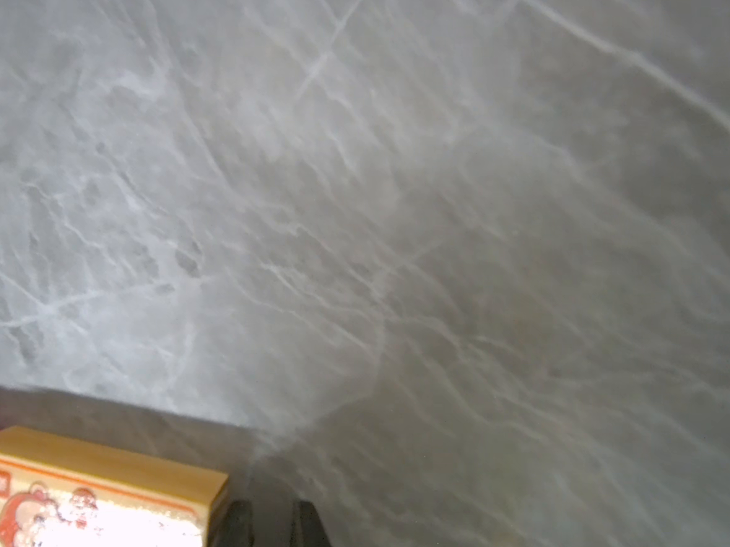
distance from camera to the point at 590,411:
0.100 m
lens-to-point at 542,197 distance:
0.100 m
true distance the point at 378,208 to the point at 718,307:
0.069 m
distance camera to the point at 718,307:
0.101 m
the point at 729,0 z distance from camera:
0.102 m
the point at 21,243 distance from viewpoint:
0.094 m
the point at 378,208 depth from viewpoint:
0.098 m
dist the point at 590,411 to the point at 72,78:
0.142 m
